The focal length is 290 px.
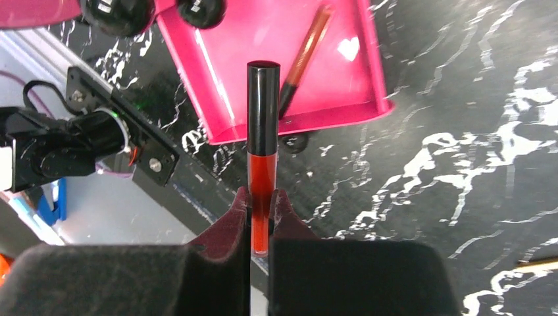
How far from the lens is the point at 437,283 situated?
3.1cm

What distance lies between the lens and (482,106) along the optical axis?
0.21 meters

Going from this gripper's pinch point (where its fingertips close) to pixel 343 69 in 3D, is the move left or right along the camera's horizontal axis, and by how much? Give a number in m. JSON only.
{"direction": "right", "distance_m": 0.062}

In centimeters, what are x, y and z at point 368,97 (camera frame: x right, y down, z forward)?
(7.6, -5.4, 24.2)

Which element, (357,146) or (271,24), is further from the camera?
(357,146)

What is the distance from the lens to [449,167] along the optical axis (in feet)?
0.79

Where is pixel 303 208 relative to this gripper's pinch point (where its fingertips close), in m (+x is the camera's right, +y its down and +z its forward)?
(0.035, 0.037, 0.177)

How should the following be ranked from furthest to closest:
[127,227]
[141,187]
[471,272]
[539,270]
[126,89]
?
[127,227] > [141,187] > [126,89] > [471,272] > [539,270]

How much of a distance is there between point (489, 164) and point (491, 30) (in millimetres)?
102

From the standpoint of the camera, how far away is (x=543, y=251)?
239mm

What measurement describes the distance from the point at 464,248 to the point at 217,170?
0.912ft

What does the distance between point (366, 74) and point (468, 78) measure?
74 millimetres

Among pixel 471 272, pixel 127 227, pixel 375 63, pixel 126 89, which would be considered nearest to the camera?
pixel 375 63

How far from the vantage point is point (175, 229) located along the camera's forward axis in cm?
45.4

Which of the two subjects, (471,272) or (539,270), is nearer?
(539,270)

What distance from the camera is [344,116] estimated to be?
23.1 cm

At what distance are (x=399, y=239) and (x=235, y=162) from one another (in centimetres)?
19.9

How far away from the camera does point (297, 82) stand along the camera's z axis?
0.821 ft

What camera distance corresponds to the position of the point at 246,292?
0.242 feet

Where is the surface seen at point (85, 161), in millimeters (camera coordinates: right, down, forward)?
(-227, 1, 331)

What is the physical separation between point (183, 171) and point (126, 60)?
0.507ft

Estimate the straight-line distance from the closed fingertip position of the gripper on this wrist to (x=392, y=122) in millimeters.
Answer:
151

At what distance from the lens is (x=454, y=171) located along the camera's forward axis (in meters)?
0.24

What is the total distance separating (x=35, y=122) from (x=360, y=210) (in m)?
0.35

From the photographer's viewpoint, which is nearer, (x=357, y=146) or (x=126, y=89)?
(x=357, y=146)

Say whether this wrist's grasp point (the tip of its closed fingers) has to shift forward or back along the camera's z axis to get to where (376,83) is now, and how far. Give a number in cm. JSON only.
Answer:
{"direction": "forward", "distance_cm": 5.2}

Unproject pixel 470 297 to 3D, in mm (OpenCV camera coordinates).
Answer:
(194, 138, 285)
